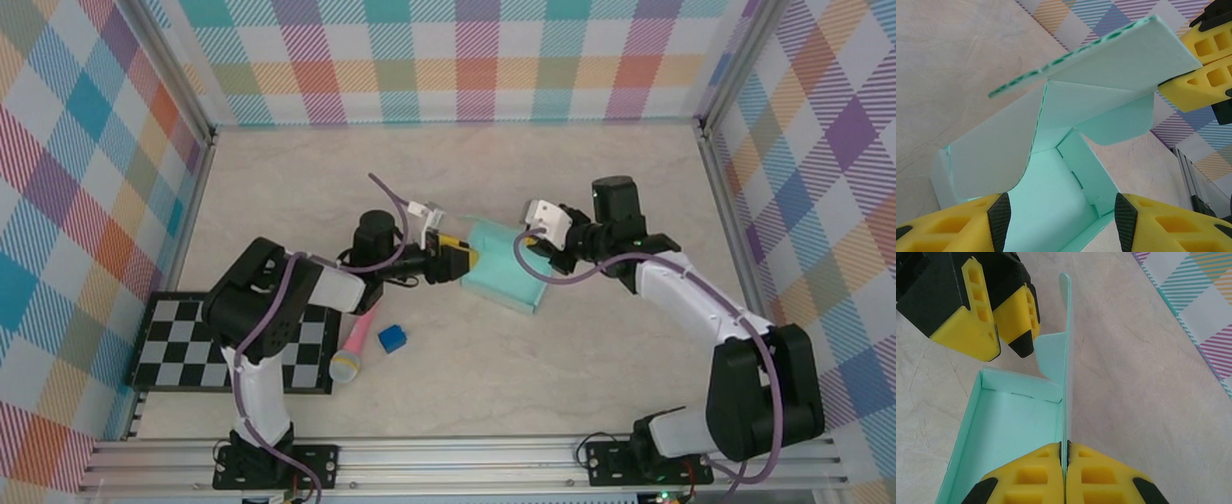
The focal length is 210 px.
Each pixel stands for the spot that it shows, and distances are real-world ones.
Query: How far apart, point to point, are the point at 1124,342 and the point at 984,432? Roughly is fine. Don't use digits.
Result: twenty-seven centimetres
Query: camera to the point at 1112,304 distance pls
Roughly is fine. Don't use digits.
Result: forty centimetres
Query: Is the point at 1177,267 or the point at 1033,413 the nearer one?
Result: the point at 1033,413
